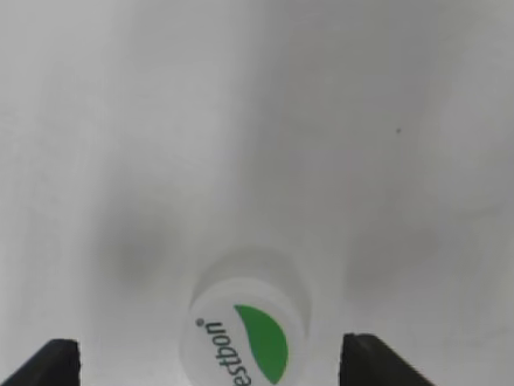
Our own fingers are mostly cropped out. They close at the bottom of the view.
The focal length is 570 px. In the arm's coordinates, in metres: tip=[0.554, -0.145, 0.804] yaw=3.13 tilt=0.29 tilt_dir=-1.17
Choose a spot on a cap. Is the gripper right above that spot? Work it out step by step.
Cap: pixel (245, 339)
Going straight down, the gripper lands at: (221, 341)
Gap right in the picture ≈ 0.006 m
Gap up in the picture ≈ 0.001 m
Picture right, in the arm's axes = (cos(yaw), sin(yaw)) = (cos(3.13), sin(3.13)) = (-1.000, 0.012)
Picture up, in the arm's axes = (-sin(yaw), cos(yaw)) = (-0.012, -1.000)
Move = gap right × picture right + gap up × picture up = 0.006 × (-1.000, 0.012) + 0.001 × (-0.012, -1.000) = (-0.006, -0.001) m
Goal = tip + move = (0.554, -0.145) + (-0.006, -0.001) = (0.548, -0.146) m
Distance to move = √((-0.006)² + (-0.001)²) = 0.006 m
Lined up (within 0.02 m)? 0.006 < 0.02, so yes
